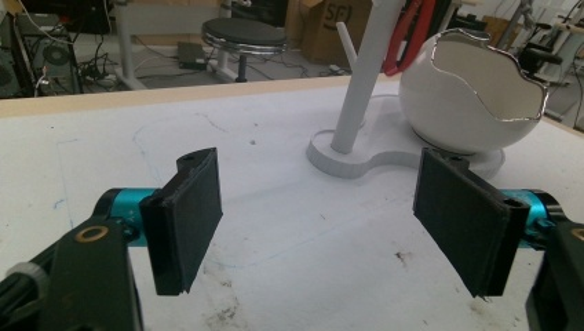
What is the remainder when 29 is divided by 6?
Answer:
5
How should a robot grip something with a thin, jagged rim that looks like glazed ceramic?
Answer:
Gently, without squeezing hard
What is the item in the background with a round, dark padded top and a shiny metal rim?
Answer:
It is a stool.
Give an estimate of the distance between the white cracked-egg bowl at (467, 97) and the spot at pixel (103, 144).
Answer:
30.3 cm
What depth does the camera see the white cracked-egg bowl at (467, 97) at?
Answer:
25.4 cm
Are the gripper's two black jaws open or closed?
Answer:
The jaws are open, with a wide gap between them.
